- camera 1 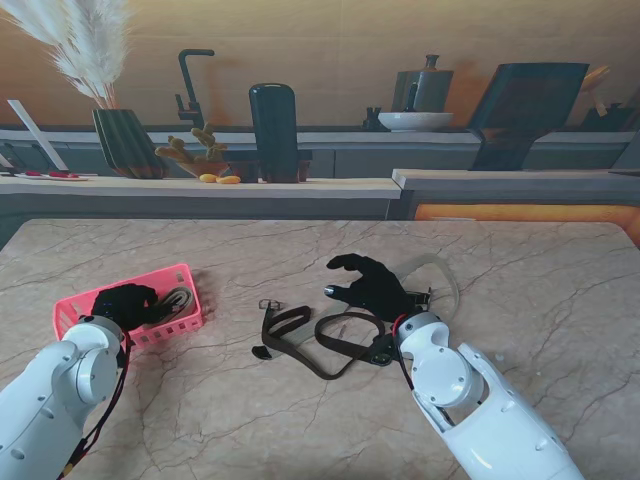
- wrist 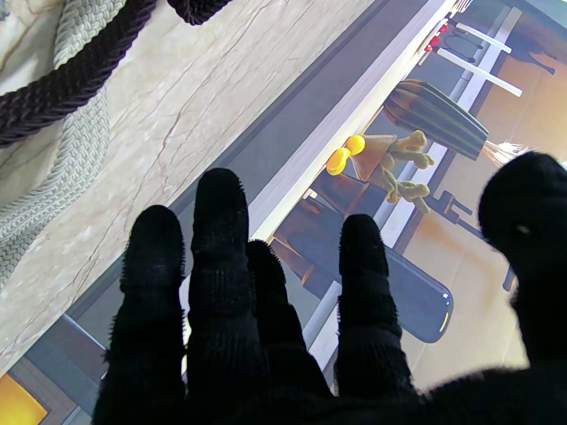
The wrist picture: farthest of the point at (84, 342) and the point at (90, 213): the point at (84, 342)
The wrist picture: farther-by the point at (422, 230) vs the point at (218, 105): 10.9 centimeters
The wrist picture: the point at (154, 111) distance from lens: 26.3 centimeters
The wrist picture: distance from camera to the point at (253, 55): 35.6 centimeters
